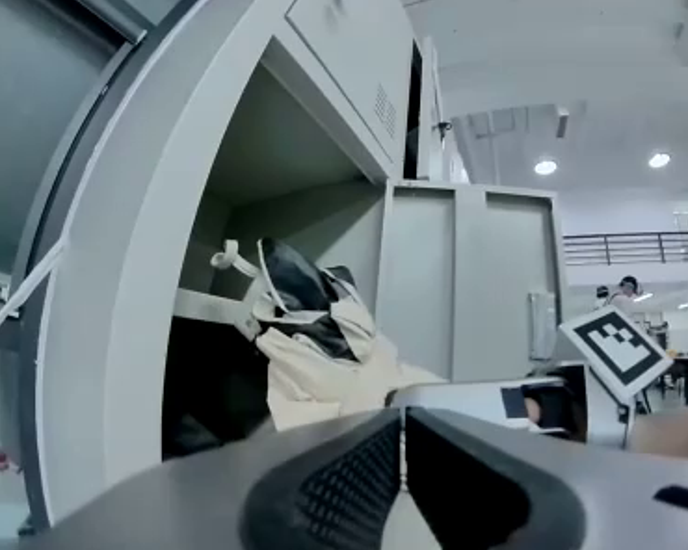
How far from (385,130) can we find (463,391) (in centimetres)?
36.4

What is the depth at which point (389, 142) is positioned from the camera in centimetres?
38.6

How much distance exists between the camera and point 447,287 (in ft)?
1.107

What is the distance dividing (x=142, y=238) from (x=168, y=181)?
3.4 centimetres

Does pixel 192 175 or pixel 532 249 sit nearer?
pixel 192 175

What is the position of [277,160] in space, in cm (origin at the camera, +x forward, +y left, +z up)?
(40.0, 10.0, 16.7)

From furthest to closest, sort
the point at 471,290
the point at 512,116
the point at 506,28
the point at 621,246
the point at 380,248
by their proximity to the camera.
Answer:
the point at 621,246 > the point at 512,116 > the point at 506,28 > the point at 380,248 > the point at 471,290

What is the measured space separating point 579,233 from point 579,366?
6.488 meters

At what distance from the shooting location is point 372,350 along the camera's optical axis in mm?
167

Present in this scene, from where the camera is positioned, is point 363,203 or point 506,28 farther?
point 506,28

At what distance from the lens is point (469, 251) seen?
1.111ft

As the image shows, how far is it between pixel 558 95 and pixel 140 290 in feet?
7.087

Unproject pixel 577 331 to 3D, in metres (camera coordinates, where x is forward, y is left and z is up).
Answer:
(0.142, -0.150, -0.038)

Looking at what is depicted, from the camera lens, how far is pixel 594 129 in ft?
9.778

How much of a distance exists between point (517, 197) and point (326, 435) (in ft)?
1.302

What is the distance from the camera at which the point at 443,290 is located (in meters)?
0.338

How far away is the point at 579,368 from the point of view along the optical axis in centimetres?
12.4

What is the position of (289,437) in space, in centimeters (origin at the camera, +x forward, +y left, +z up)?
(8.3, 1.9, -5.1)

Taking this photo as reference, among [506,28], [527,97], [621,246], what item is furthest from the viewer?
[621,246]

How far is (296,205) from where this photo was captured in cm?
50.0

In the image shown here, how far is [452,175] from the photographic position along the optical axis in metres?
0.746

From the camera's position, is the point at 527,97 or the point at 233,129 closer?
the point at 233,129

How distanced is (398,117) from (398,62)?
128 mm
